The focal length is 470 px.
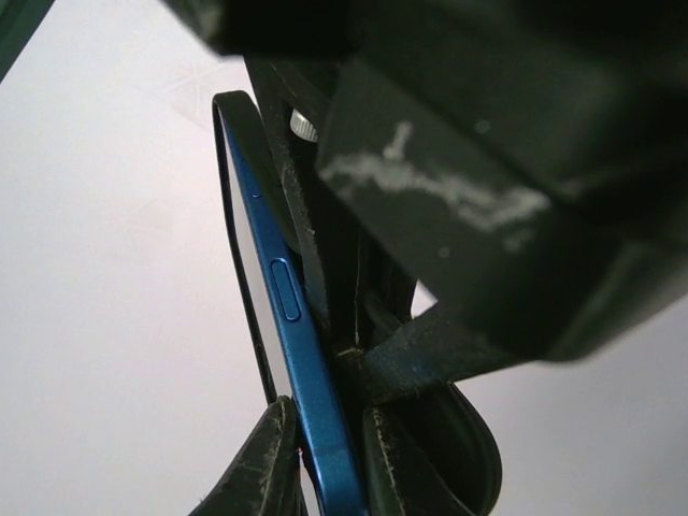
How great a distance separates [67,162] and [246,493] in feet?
1.884

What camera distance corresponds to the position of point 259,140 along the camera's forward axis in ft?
0.404

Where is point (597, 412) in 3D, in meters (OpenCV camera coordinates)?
(0.222, 0.135, 0.416)

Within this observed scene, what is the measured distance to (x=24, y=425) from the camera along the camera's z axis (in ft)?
1.737

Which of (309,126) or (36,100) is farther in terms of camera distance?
(36,100)

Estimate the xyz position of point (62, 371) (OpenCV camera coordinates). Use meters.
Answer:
(-0.324, 0.131, 0.519)

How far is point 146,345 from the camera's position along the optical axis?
0.500m

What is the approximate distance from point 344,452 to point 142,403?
19.89 inches

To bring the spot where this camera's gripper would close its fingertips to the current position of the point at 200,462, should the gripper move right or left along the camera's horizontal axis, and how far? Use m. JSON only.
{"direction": "left", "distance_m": 0.153}

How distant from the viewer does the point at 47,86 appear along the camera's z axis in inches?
20.88

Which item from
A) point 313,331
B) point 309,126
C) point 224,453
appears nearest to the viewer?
point 309,126

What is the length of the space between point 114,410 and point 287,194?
526 millimetres

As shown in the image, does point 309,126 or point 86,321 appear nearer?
point 309,126

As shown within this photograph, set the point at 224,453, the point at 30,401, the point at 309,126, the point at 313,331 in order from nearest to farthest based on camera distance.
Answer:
the point at 309,126 → the point at 313,331 → the point at 224,453 → the point at 30,401

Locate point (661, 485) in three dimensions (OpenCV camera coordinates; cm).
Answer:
(27.0, 19.4, 40.6)

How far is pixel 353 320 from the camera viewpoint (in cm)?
9.5

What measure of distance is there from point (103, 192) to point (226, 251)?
0.164m

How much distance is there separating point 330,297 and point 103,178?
50.9cm

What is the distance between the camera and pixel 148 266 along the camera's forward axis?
0.499 metres

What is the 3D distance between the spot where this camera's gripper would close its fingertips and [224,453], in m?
0.448

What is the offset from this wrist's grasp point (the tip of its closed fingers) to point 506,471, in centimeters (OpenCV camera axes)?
(15.2, 16.2, 33.8)

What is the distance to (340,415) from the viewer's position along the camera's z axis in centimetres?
8.1

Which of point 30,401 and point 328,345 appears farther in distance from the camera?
point 30,401

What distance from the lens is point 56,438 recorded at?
0.521 metres

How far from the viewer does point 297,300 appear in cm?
9.7

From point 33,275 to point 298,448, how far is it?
0.580m

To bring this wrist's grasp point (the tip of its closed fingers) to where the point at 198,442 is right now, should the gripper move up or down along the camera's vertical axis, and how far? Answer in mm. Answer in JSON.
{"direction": "down", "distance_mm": 164}
